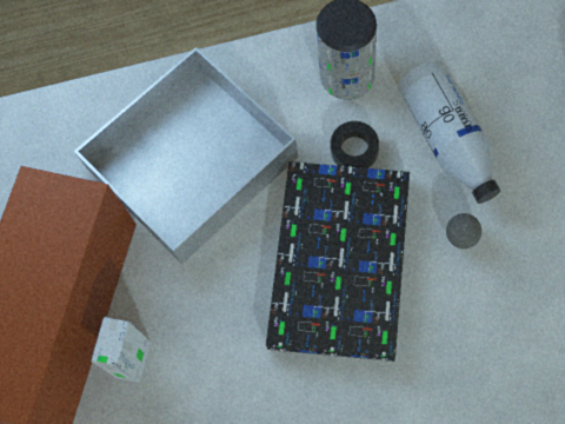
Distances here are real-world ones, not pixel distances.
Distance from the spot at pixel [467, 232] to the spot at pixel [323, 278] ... 16.5 cm
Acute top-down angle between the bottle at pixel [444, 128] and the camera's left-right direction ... 66 deg
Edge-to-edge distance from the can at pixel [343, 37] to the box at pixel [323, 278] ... 9.4 cm
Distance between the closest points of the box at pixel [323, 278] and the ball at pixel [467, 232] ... 4.5 cm
